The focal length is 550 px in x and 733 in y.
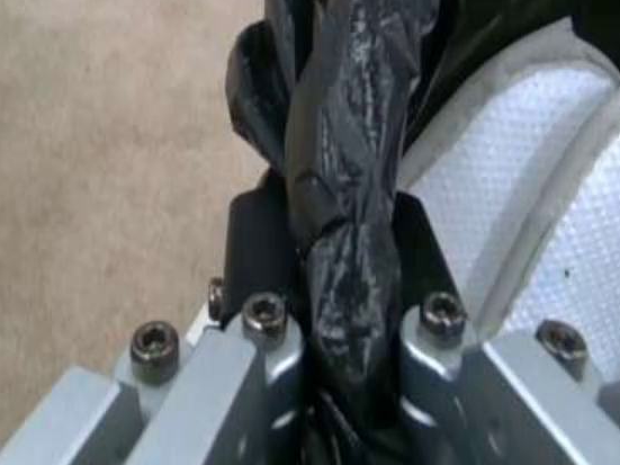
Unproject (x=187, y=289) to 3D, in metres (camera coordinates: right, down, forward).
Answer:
(-0.156, 0.054, 0.690)

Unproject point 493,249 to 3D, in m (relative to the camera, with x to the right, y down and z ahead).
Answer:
(0.063, 0.004, 0.195)

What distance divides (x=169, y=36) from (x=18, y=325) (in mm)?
580

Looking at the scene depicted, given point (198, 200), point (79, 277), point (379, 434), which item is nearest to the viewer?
point (379, 434)

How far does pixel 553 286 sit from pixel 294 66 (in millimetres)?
115

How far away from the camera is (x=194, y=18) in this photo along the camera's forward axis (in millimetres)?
1106

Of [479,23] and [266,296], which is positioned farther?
[479,23]

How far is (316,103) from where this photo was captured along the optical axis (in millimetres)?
105

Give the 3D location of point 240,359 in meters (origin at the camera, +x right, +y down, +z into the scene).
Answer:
(-0.011, 0.014, 0.083)

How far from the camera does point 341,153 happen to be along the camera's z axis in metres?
0.100

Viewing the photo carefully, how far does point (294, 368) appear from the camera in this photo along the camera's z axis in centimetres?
9.0

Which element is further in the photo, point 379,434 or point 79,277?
point 79,277

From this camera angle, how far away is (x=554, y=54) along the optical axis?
18.3 cm

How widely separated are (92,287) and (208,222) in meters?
0.182

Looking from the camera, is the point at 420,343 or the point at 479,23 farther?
the point at 479,23

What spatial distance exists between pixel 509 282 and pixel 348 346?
0.119 m

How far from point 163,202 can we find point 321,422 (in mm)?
708

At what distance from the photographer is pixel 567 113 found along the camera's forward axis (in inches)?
7.28

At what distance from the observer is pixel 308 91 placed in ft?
0.353

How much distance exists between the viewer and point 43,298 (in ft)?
2.031

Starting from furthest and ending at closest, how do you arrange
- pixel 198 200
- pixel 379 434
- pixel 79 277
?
pixel 198 200 > pixel 79 277 > pixel 379 434

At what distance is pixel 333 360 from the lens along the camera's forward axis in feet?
0.297

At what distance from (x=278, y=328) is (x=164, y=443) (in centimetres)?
2.6
